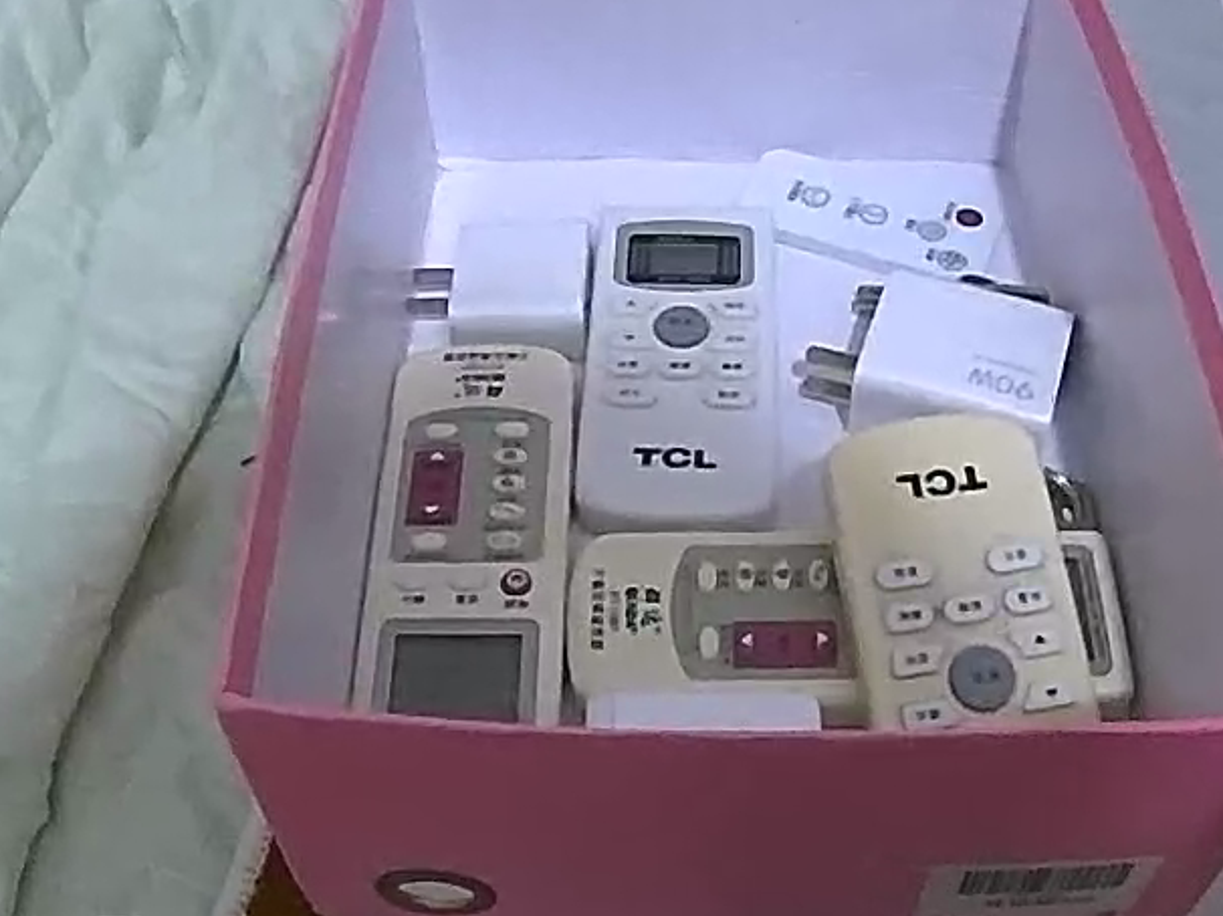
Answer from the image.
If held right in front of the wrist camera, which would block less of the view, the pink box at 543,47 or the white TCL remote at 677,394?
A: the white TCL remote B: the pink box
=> A
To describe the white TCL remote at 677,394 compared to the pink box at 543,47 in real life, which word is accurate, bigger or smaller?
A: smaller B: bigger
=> A
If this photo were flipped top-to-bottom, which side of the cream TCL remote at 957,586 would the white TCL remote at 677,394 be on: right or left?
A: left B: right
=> A
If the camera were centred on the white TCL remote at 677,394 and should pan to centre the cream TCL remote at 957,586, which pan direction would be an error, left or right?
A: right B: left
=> B
